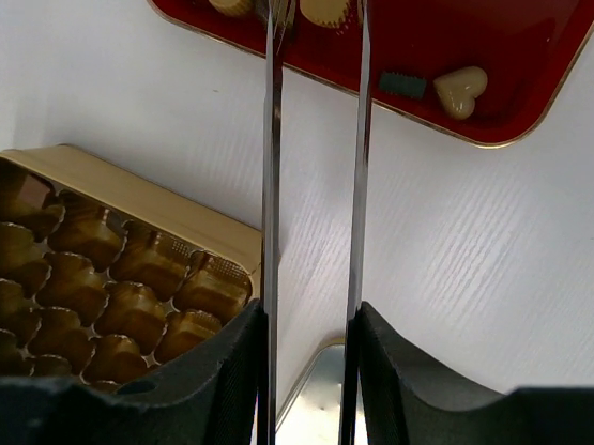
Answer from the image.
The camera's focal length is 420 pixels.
From the camera's view, the hand is located, with respect to the red tray located at 526,43, on the left.
The gripper lines up with the cream heart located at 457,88 by moving to the right.
